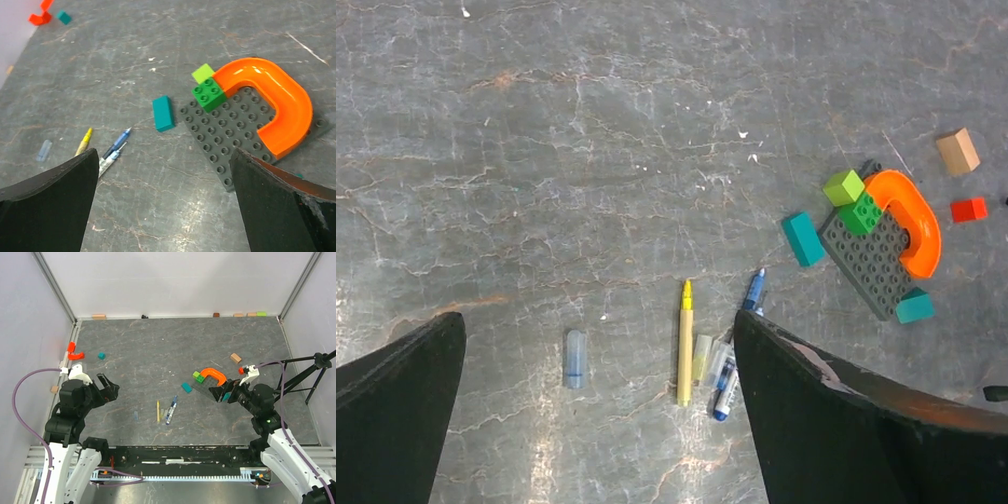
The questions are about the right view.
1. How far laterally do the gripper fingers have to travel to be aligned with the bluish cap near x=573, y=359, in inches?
About 0.8 in to the left, I think.
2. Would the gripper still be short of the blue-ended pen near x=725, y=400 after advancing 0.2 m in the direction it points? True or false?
false
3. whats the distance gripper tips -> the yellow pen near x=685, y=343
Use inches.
The yellow pen near x=685, y=343 is 10.0 in away.
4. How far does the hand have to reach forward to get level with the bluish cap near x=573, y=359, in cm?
8.6 cm or so.
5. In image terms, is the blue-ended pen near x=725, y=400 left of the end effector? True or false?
false
